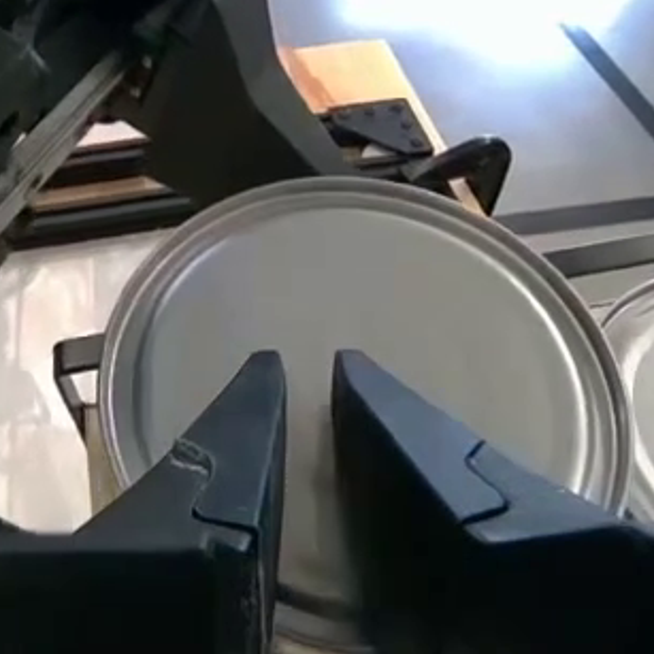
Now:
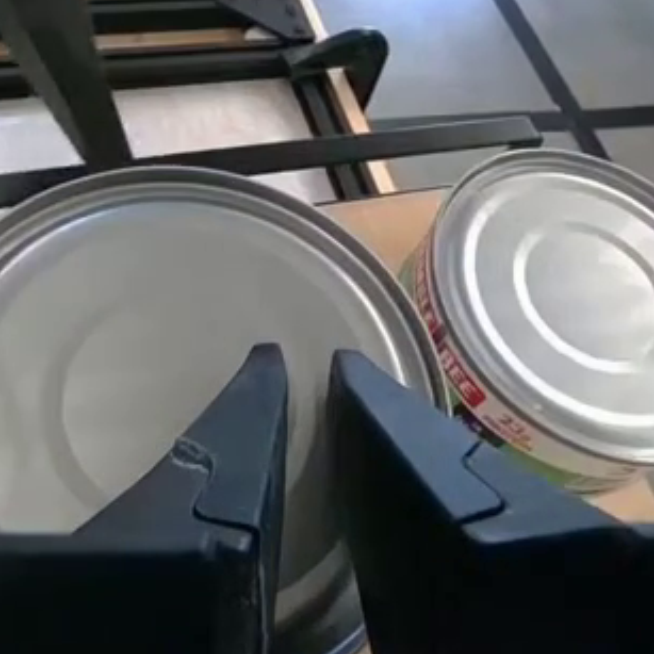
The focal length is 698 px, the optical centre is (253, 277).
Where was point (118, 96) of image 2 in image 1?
hidden
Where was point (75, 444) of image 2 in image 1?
out of view
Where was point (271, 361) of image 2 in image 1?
on the gripper
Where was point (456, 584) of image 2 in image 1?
on the gripper
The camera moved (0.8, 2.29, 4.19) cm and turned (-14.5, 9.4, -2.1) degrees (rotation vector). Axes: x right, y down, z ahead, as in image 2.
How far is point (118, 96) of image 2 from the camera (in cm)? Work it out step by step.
Match in image 1: hidden, so can't triangulate
Depth ≈ 36.4 cm
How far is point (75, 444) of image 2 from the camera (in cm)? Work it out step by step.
Match in image 1: out of view, so can't triangulate
Depth ≈ 10.2 cm
